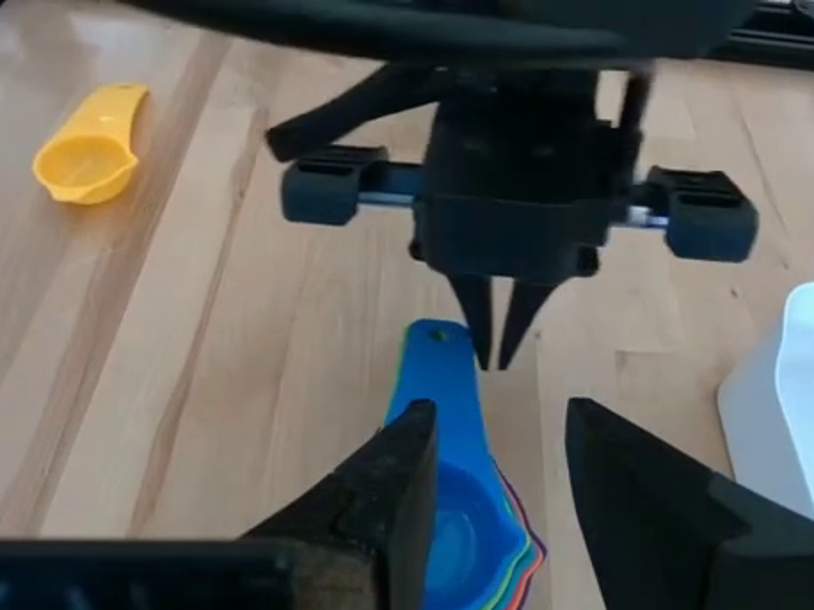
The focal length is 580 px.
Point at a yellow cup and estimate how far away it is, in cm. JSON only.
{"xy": [91, 157], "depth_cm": 35.1}
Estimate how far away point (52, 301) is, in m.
0.32
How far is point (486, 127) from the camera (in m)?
0.17
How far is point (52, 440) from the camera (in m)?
0.28
